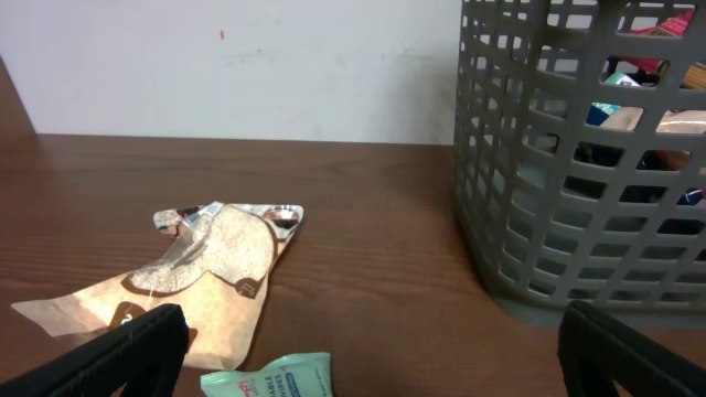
Input: If this photo were flipped upside down, would the cream snack pouch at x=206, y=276 appear below the teal wipes packet at x=295, y=376?
Output: Yes
Input: If the image gets a direction arrow showing which way the cream snack pouch must move to reach the gripper, does it point left or right?
Output: Right
